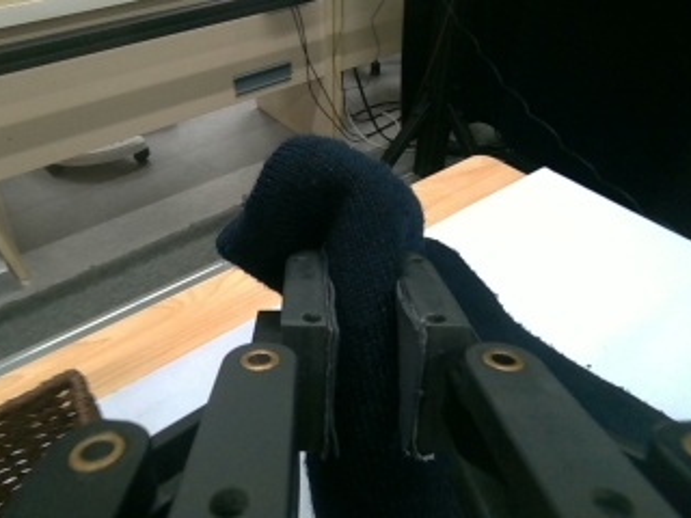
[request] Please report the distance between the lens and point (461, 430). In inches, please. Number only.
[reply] 3.0
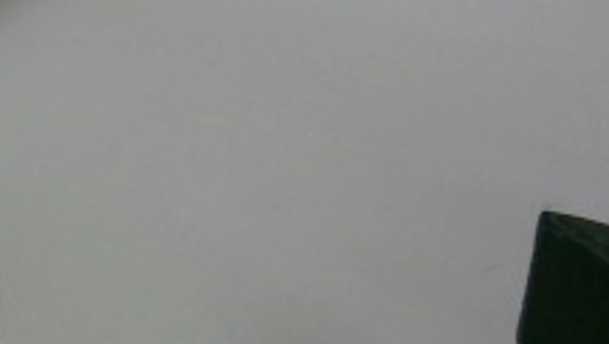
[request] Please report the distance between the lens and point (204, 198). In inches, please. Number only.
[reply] 9.7
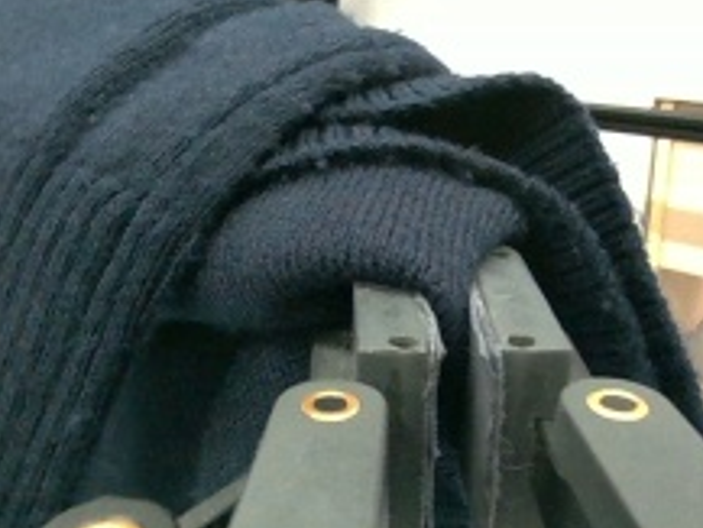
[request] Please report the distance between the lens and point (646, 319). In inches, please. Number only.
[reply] 5.0
